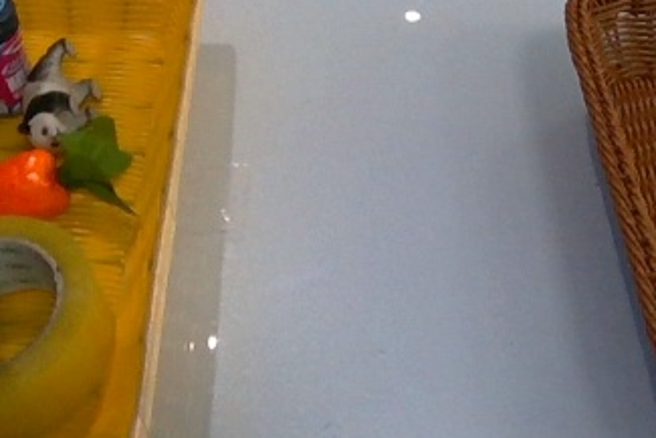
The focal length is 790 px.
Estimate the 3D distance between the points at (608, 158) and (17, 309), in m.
0.348
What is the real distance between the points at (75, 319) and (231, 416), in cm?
9.8
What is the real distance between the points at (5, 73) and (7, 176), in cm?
9.5
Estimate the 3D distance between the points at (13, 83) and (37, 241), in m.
0.164
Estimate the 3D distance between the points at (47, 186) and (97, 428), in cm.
16.9
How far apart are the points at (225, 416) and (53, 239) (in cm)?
13.5
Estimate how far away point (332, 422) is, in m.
0.427
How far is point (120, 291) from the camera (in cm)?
44.5
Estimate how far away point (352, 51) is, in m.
0.673
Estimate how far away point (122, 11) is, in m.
0.613
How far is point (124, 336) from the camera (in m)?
0.419
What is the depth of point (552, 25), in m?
0.564
